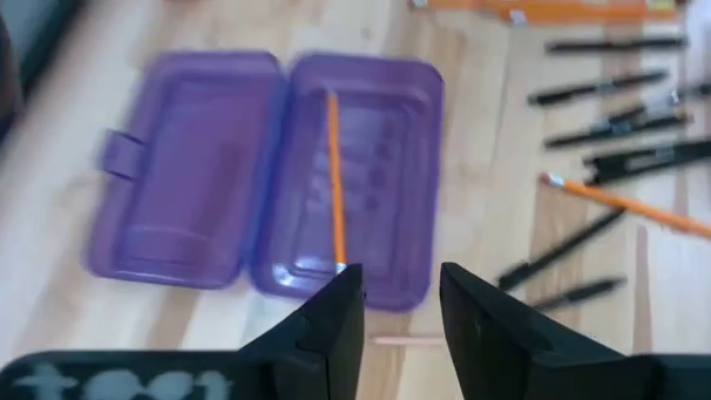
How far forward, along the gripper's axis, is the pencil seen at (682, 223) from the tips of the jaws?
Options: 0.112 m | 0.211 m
0.211 m
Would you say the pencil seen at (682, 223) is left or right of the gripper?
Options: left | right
right
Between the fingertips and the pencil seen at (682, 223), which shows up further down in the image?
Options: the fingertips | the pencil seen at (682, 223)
the fingertips
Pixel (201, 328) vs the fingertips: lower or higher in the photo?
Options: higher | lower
lower
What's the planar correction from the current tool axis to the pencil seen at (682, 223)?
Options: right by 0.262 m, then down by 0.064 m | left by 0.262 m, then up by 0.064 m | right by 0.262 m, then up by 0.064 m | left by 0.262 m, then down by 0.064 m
right by 0.262 m, then down by 0.064 m
